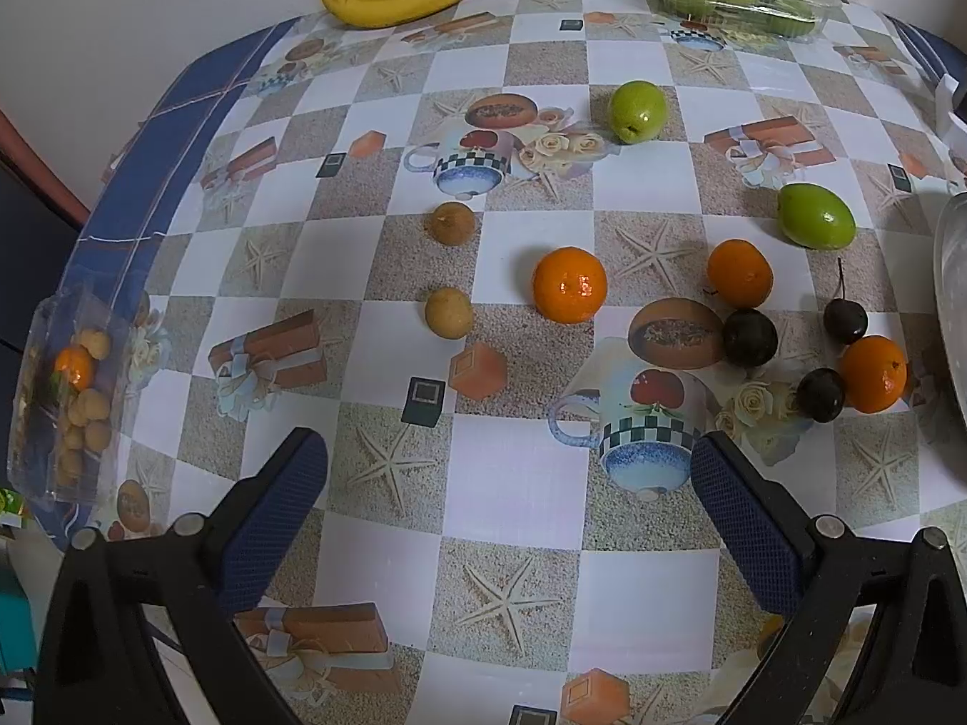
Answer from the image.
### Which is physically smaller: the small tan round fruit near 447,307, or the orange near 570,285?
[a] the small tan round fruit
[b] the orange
[a]

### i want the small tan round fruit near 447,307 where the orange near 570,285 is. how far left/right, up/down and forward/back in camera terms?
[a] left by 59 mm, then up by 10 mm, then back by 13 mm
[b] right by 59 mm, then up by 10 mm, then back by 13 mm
[b]

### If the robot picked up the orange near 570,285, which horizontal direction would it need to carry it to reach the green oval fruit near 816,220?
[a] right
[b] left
[a]

